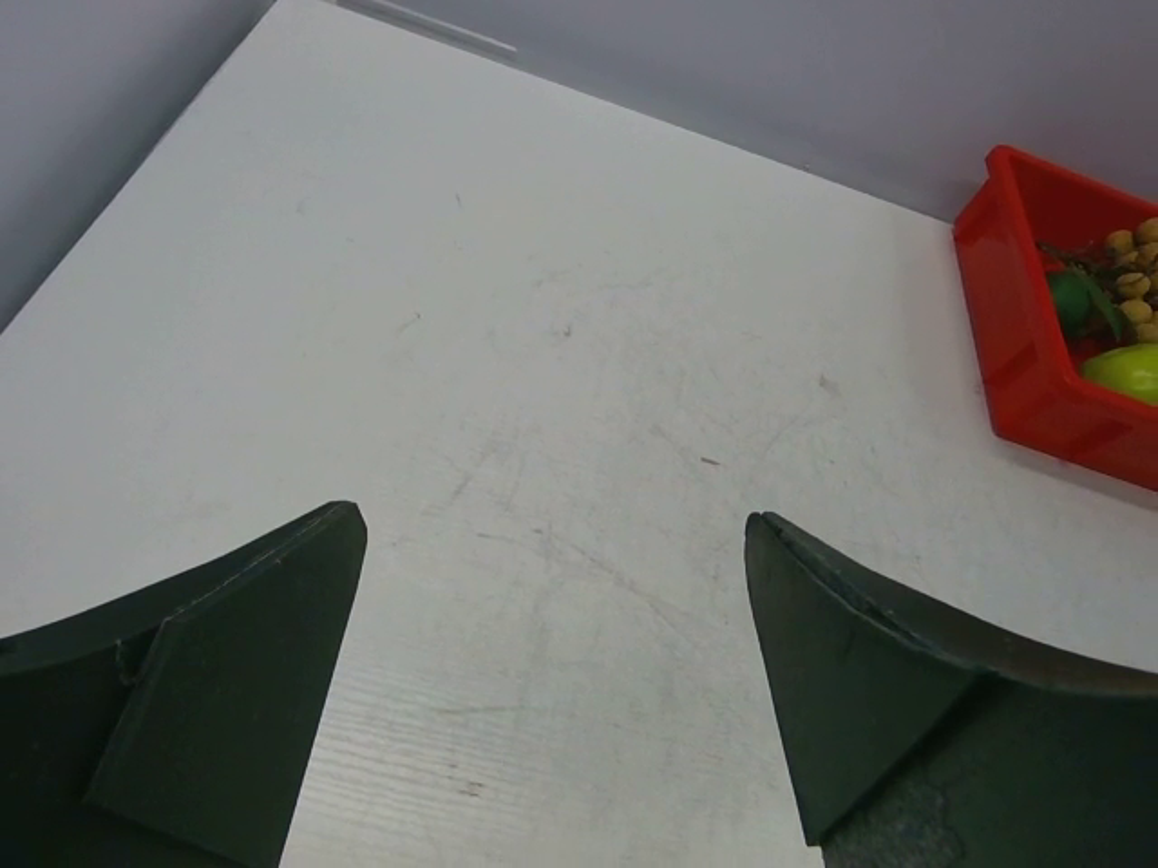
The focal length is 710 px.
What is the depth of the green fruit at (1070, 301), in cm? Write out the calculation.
Real span ≈ 5.2 cm
Endpoints: (1066, 270), (1075, 332)
Span in the image = √((1075 - 1066)² + (332 - 270)²) = 63 px
Distance = focal length · real span / span in the image = 710 · 5.2 / 63 = 58.6 cm
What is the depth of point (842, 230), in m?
0.618
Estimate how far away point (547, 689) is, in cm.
34.0
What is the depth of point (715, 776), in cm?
34.0
